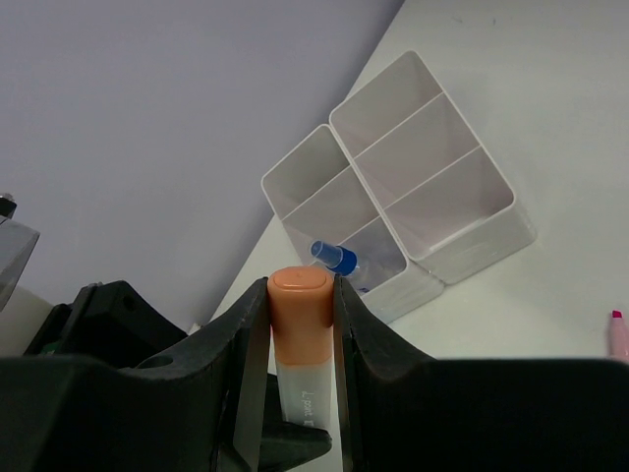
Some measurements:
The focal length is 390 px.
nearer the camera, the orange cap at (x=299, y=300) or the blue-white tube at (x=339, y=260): the orange cap
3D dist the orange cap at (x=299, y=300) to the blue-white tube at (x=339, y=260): 18.7 cm
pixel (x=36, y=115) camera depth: 41.6 cm
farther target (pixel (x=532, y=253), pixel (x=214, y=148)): pixel (x=214, y=148)
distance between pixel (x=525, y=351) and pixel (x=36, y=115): 53.1 cm
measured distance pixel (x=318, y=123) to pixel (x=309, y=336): 52.2 cm
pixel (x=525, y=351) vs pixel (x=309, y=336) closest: pixel (x=309, y=336)
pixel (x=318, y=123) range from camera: 61.7 cm
